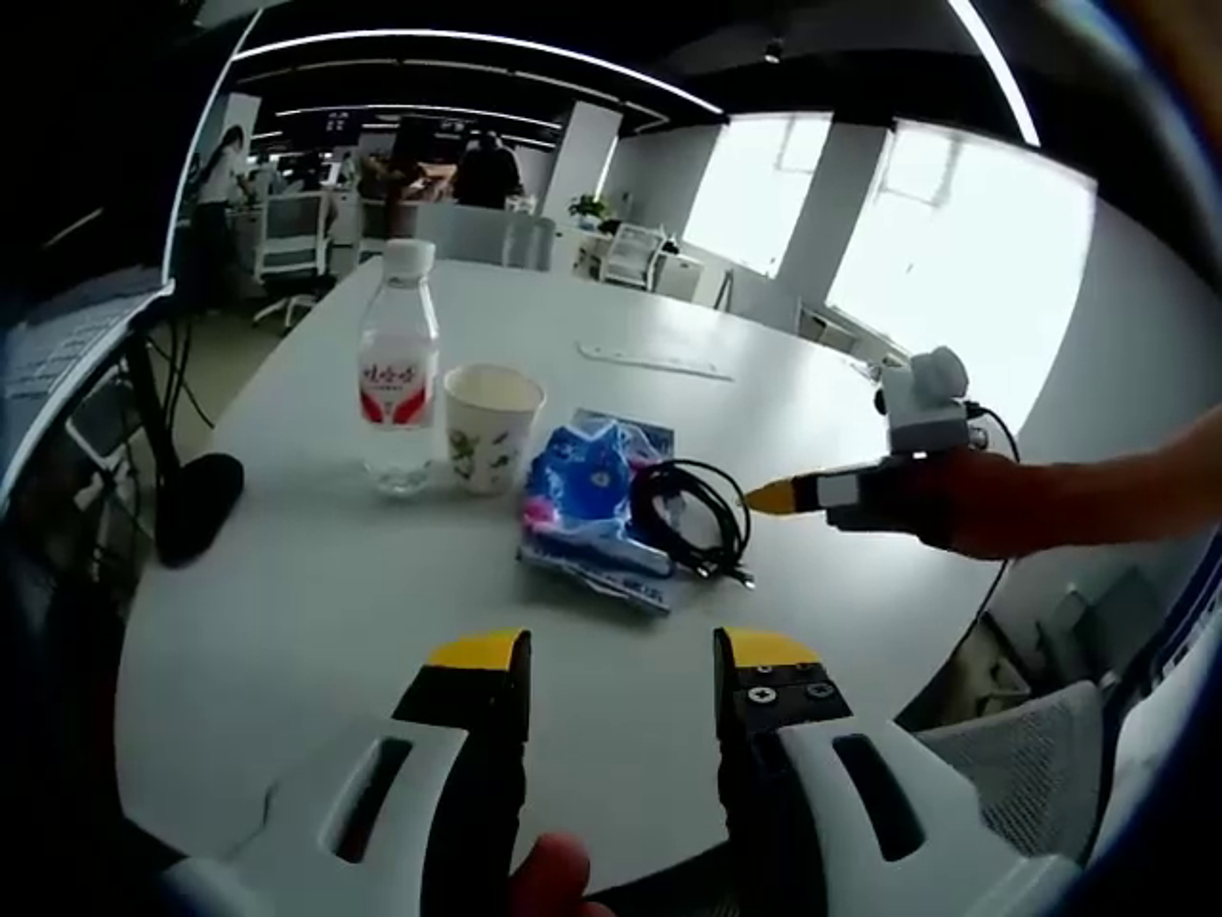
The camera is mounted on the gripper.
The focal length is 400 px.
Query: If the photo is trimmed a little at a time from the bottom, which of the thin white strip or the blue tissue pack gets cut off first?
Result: The blue tissue pack
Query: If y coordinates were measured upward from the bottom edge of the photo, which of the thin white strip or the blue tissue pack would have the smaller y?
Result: The blue tissue pack
